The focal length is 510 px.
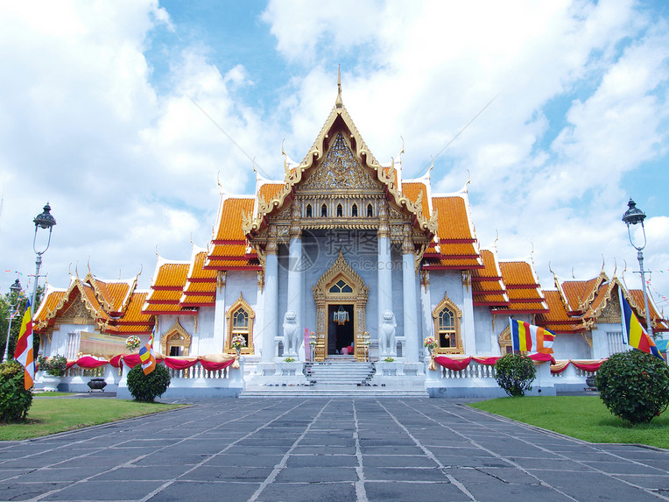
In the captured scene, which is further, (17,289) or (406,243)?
(17,289)

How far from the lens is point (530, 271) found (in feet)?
85.4

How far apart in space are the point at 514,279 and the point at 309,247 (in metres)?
10.8

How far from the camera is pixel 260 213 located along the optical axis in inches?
787

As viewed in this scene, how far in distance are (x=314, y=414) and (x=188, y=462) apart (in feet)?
17.7

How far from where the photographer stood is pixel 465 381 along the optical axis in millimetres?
16717

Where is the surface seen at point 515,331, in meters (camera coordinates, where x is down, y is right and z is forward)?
(2.41, 5.41, 15.18)

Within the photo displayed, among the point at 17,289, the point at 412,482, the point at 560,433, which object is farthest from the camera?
the point at 17,289

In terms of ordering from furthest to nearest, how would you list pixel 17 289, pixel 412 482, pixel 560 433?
pixel 17 289
pixel 560 433
pixel 412 482

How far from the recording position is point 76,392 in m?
20.0

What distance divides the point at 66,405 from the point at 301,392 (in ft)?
23.3

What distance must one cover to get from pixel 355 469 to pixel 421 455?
112cm

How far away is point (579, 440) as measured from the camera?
732 centimetres

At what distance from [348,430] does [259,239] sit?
45.9 ft

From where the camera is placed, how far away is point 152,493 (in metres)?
4.13

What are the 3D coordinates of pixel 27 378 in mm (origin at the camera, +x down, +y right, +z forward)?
(2226, -5346, 8983)

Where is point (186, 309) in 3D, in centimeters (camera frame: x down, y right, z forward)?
(273, -692, 2396)

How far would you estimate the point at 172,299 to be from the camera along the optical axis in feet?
81.0

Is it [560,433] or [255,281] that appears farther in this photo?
[255,281]

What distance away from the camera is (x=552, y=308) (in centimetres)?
2625

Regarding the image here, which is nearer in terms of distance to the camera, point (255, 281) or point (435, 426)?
point (435, 426)

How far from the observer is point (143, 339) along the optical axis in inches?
1027

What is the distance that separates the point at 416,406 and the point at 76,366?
1519 cm
